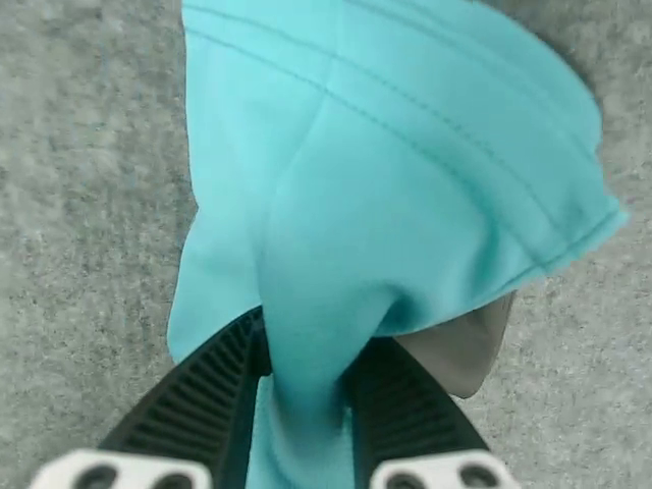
Is the point at (160, 204) farther from the camera than the point at (511, 377), or is it the other way around?
(A) the point at (160, 204)
(B) the point at (511, 377)
B
Can you tell if the point at (17, 326) is more than 30 cm away from the camera?
(A) No
(B) Yes
A
I'd like to know the distance between the point at (172, 393) and the point at (577, 458).
(A) 41 cm
(B) 60 cm
(C) 88 cm
(D) 28 cm
D
The point at (577, 458) is less than 41 cm from camera, true?
(A) Yes
(B) No
A
Can you tell how far the point at (172, 393) is from the camera?
(A) 18 cm
(B) 9 cm
B
Camera distance of the point at (98, 139)?
(A) 10 cm
(B) 20 cm
B
